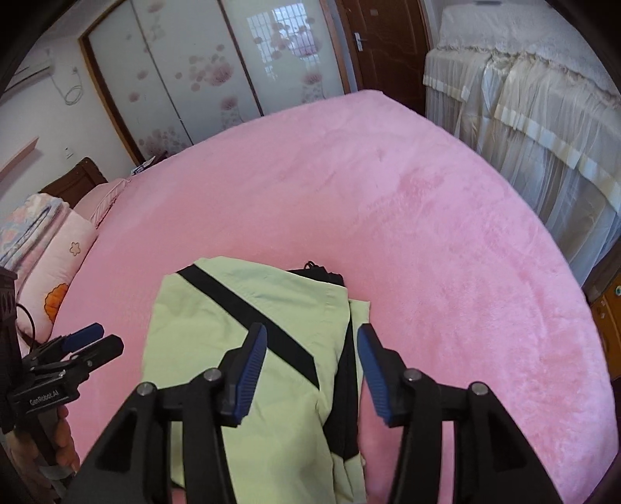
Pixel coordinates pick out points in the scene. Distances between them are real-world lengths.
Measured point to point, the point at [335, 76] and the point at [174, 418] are 203.4 centimetres apart.
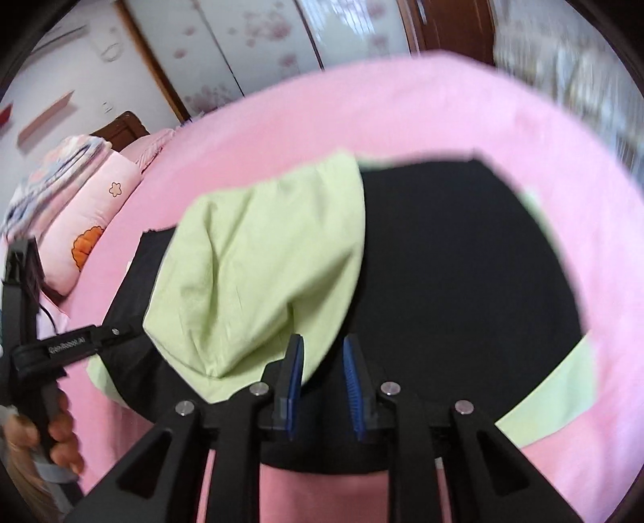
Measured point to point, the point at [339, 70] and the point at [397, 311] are 120.6 centimetres apart.
